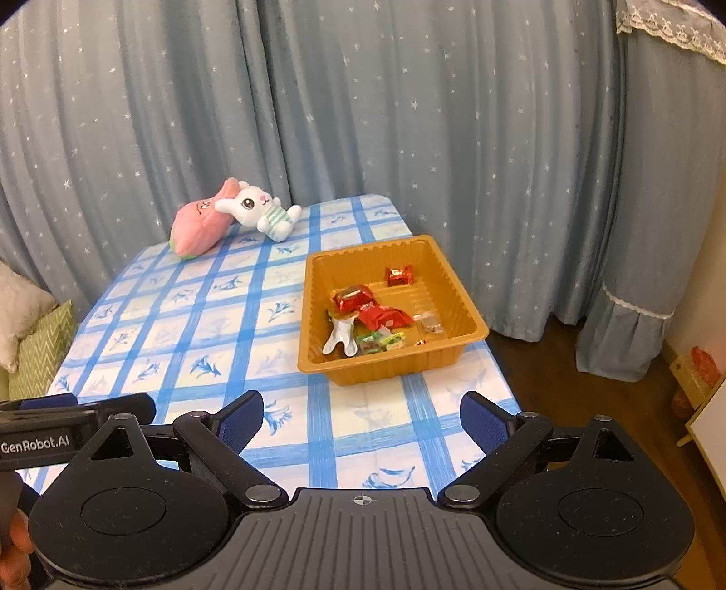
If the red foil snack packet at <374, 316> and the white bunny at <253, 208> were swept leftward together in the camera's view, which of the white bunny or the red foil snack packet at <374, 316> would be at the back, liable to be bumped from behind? the red foil snack packet
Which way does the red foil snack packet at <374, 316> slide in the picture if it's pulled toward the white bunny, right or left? left
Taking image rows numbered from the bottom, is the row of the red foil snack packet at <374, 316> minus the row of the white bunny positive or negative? negative
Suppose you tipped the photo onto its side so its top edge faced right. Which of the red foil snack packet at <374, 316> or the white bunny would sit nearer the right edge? the white bunny
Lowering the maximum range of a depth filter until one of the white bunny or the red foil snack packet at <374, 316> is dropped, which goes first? the white bunny
